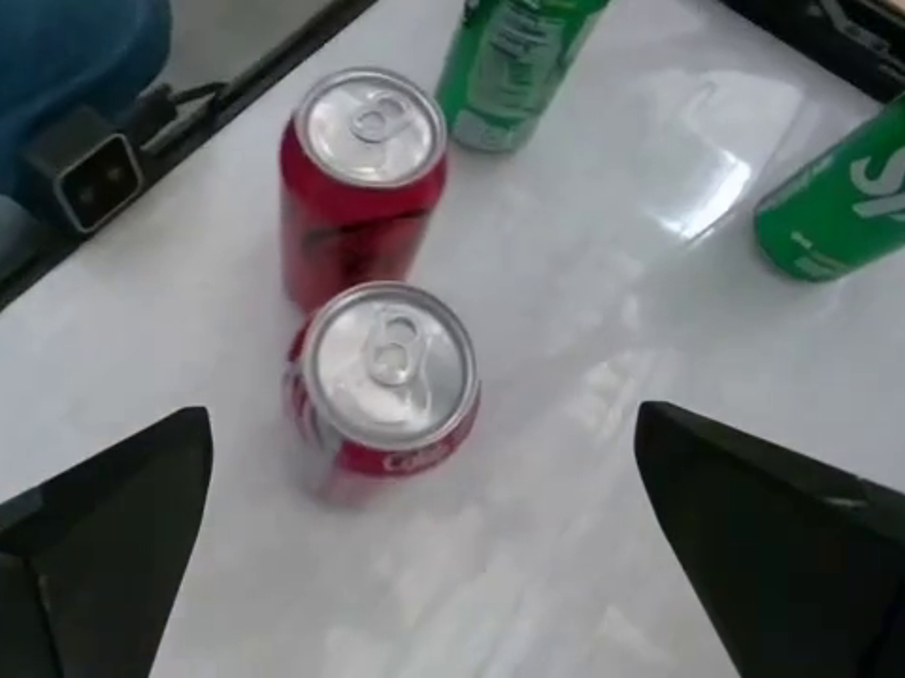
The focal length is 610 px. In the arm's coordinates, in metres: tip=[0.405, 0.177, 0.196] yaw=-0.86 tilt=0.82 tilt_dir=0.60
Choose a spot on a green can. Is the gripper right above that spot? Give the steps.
Green can: at (879, 194)
Spot straight below the gripper: (338, 557)
Error right in the image ≈ 0.253 m
Error up in the image ≈ 0.162 m
Image right, in the arm's axes = (cos(yaw), sin(yaw)) = (cos(-0.86), sin(-0.86)) = (0.652, -0.758)
Image up, in the arm's axes = (-sin(yaw), cos(yaw)) = (0.758, 0.652)
Move = error right * image right + error up * image up = 0.253 * (0.652, -0.758) + 0.162 * (0.758, 0.652) = (0.288, -0.086) m
Target = tip + move = (0.405, 0.177) + (0.288, -0.086) = (0.693, 0.091) m
Length of the move = sqrt(0.288^2 + (-0.086)^2) = 0.301 m
Lined up (within 0.02 m)? 0.301 >= 0.02, so no
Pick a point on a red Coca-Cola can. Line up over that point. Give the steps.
Red Coca-Cola can: at (362, 138)
Spot straight below the gripper: (338, 557)
Error right in the image ≈ -0.006 m, after correcting for the viewing angle (in raw pixels, the point is right of the landing spot)
Error up in the image ≈ 0.124 m
Image right, in the arm's axes = (cos(yaw), sin(yaw)) = (cos(-0.86), sin(-0.86)) = (0.652, -0.758)
Image up, in the arm's axes = (-sin(yaw), cos(yaw)) = (0.758, 0.652)
Move = error right * image right + error up * image up = -0.006 * (0.652, -0.758) + 0.124 * (0.758, 0.652) = (0.090, 0.085) m
Target = tip + move = (0.405, 0.177) + (0.090, 0.085) = (0.495, 0.262) m
Length of the move = sqrt(0.090^2 + 0.085^2) = 0.124 m
Already lined up (within 0.02 m)? 0.124 >= 0.02, so no
